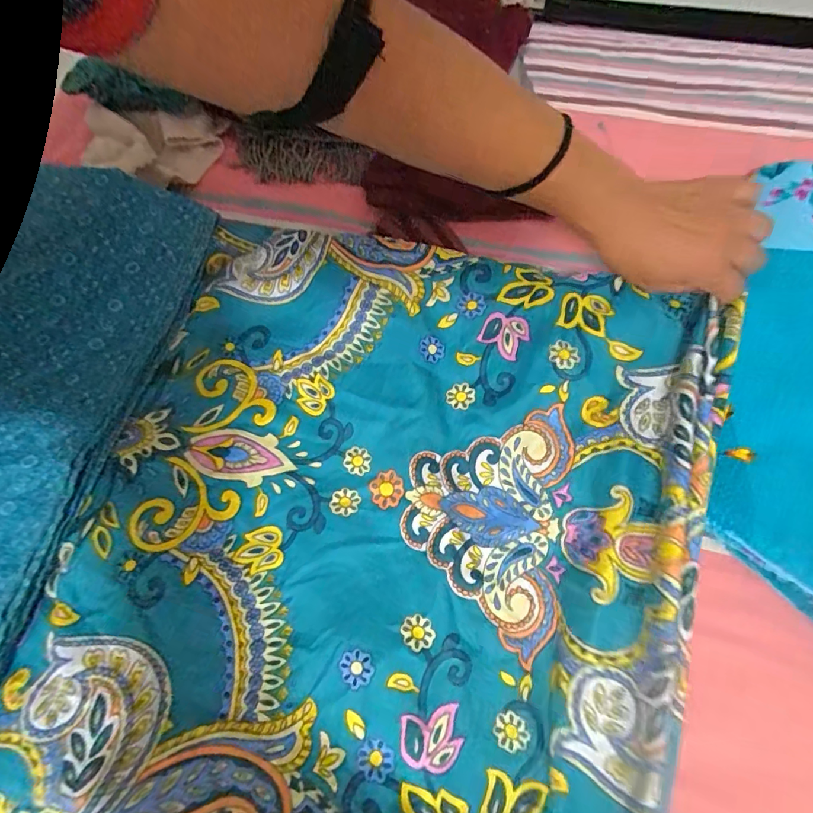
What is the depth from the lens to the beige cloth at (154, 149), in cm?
57.8
